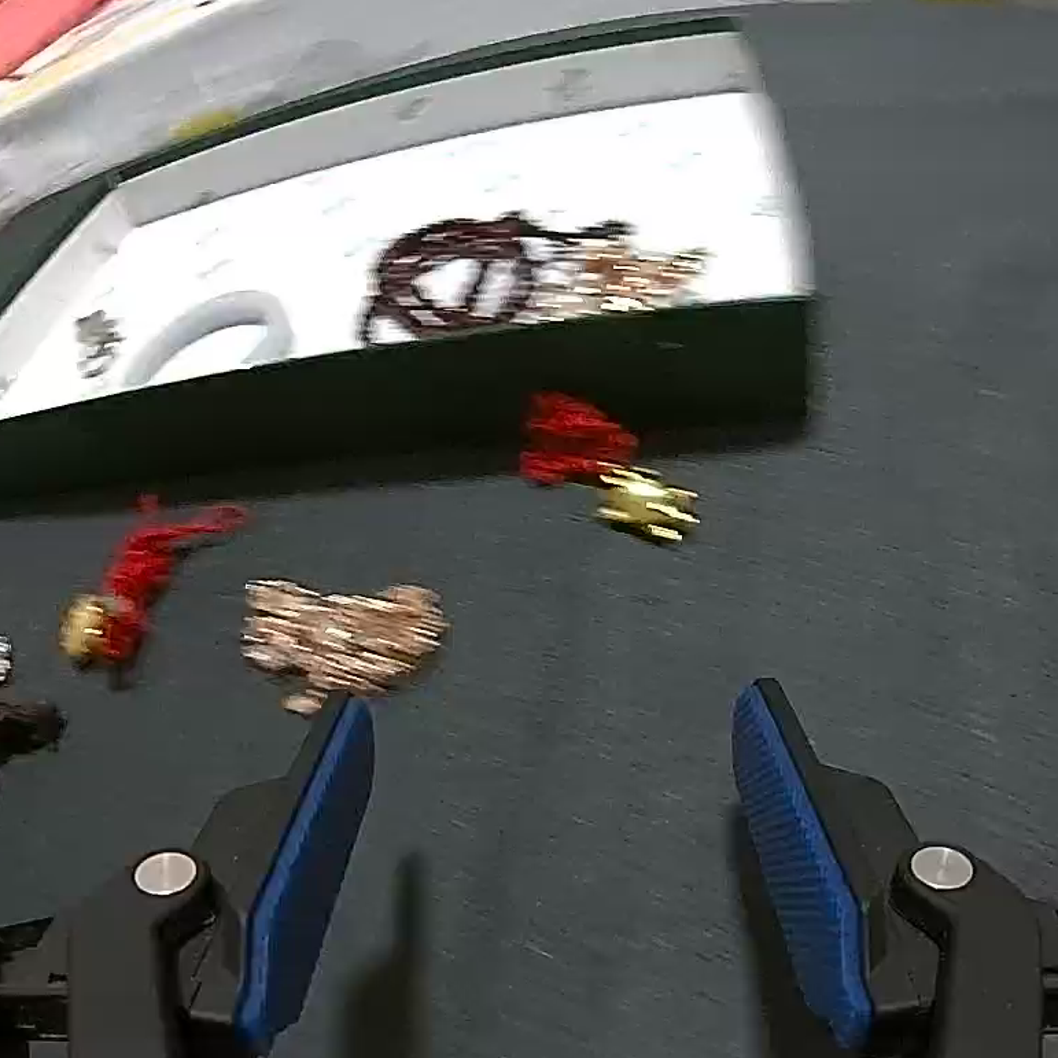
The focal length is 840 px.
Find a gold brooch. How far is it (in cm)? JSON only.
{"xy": [645, 504], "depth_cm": 17.8}
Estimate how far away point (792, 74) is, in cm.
34.1
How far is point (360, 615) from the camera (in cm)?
17.9
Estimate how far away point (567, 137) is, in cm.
32.1
